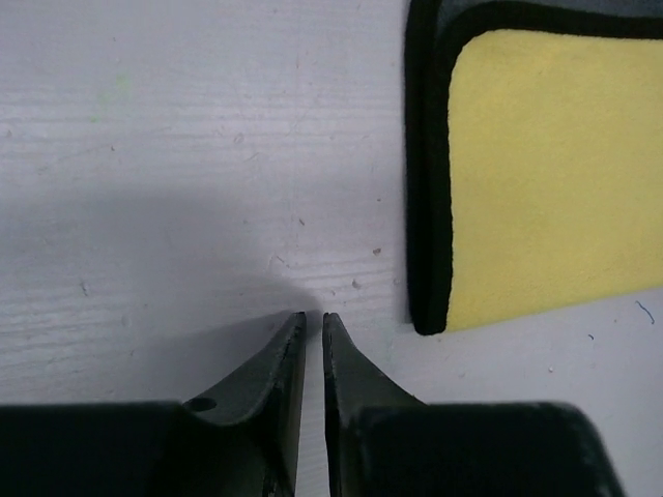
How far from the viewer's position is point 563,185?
0.632ft

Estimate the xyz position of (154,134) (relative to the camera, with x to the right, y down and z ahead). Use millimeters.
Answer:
(-57, -37, 126)

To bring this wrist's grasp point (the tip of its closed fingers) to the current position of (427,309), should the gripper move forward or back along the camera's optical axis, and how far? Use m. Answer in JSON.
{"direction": "forward", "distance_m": 0.019}

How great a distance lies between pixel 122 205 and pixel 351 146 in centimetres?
8.0

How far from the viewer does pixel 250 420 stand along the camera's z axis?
56mm

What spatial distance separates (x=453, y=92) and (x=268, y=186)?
8.5 centimetres

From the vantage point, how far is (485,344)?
18.9 cm

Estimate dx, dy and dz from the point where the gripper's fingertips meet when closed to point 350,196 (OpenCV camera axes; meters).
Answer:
(0.013, -0.045, 0.005)

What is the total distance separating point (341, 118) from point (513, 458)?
13.3 centimetres

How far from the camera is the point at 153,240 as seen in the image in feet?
0.426

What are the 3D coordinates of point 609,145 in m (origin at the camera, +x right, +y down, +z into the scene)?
(0.136, -0.053, 0.200)

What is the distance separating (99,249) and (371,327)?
0.333ft

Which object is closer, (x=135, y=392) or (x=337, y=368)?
(x=337, y=368)

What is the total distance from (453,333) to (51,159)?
6.42 inches

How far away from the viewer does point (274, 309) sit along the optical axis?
5.84 inches

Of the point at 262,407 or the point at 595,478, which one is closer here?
the point at 595,478

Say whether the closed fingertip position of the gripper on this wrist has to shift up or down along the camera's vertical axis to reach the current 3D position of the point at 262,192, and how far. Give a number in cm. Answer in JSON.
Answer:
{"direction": "up", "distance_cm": 4.5}

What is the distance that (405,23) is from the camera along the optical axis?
0.151 metres

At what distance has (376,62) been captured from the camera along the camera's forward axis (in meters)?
0.149

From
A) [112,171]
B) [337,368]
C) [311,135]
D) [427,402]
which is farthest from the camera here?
[427,402]

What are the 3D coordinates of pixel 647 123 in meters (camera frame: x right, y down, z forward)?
(0.162, -0.067, 0.208)

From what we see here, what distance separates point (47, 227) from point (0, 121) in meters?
0.031

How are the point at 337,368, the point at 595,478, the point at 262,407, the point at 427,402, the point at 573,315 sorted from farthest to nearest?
the point at 573,315 → the point at 427,402 → the point at 337,368 → the point at 262,407 → the point at 595,478

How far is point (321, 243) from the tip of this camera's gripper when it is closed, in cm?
2.8

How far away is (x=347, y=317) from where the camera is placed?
160 mm

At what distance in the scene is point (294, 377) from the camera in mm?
111

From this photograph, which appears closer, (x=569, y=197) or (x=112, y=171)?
(x=112, y=171)
